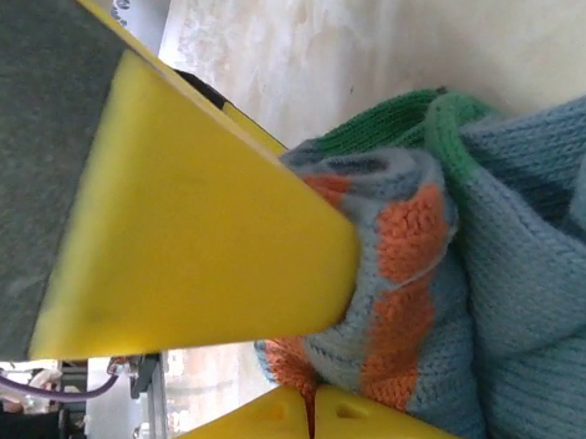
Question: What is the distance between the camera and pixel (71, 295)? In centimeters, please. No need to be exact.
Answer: The depth is 5 cm.

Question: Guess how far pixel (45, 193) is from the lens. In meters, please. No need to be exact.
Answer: About 0.05 m from the camera.

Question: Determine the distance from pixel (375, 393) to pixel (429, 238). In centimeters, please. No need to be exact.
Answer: That's roughly 3 cm.

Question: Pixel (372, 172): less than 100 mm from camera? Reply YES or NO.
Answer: YES

